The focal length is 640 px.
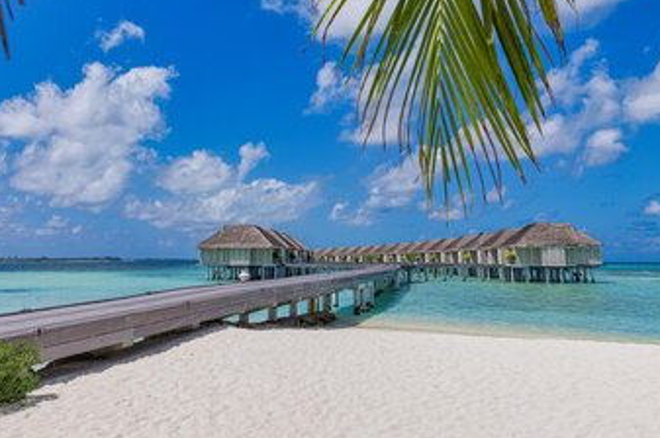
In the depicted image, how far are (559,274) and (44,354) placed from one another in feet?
170

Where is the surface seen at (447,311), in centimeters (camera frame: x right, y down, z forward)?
(489, 379, 2773)

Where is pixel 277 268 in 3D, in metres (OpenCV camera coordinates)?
(-4.10, 3.67, 49.27)

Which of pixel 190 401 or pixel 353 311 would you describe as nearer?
pixel 190 401

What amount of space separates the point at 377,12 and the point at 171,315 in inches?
446

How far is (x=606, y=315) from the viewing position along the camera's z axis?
1122 inches

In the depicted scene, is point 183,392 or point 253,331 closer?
point 183,392

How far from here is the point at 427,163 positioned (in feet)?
7.23

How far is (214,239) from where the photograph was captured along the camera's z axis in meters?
48.6

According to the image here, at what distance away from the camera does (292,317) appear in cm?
1933

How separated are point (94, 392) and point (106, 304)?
566 centimetres

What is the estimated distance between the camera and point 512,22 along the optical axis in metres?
1.66

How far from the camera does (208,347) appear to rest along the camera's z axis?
1238 centimetres

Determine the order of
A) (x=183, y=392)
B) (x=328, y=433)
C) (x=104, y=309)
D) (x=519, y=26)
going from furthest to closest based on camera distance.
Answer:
(x=104, y=309) > (x=183, y=392) > (x=328, y=433) > (x=519, y=26)

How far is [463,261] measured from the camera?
207ft

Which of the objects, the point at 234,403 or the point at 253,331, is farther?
the point at 253,331

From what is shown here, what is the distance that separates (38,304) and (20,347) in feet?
105

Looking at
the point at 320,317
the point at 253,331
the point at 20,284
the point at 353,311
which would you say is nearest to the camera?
the point at 253,331

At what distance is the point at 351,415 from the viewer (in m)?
7.68

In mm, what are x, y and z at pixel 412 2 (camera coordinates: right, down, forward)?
(245, -645, 1847)

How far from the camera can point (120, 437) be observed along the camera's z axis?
636 cm

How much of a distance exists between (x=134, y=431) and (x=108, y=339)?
3.73m

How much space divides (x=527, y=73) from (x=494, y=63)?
0.35 ft
